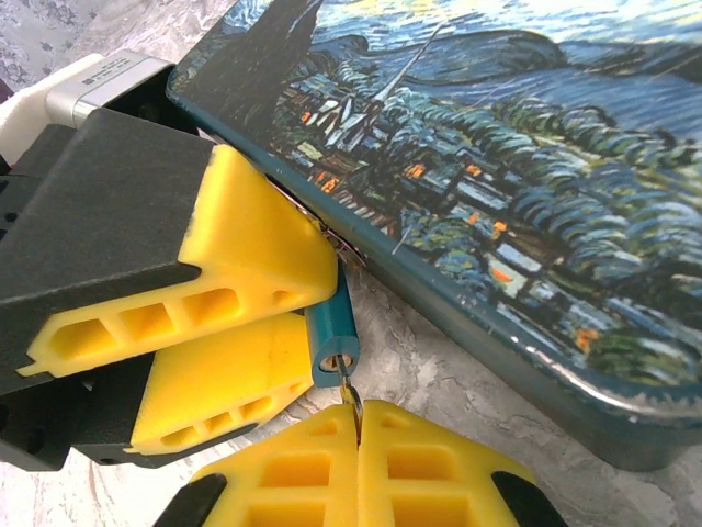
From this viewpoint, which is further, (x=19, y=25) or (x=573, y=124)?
(x=19, y=25)

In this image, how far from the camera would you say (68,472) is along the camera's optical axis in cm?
18.7

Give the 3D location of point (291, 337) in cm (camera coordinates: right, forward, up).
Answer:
(-1.9, 13.5, -2.3)

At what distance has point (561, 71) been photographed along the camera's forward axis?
7.1 cm

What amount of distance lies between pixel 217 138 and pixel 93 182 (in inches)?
1.85

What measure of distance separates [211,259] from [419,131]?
46mm

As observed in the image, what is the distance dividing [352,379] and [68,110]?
0.427 ft

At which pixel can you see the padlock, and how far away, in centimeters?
(333, 336), 10.1 centimeters

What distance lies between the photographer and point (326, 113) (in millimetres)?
97

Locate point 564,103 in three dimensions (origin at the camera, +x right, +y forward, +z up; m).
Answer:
(0.034, 0.068, 0.026)

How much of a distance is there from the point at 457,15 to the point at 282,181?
52 mm

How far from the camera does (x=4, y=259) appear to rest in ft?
0.238

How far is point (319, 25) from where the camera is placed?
0.384 feet

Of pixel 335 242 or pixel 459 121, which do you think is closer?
pixel 459 121

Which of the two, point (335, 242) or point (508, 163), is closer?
point (508, 163)

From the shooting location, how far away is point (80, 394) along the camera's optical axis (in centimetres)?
12.6

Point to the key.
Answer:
(352,393)

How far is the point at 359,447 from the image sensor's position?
0.072 metres

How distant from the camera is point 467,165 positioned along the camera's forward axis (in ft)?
0.238
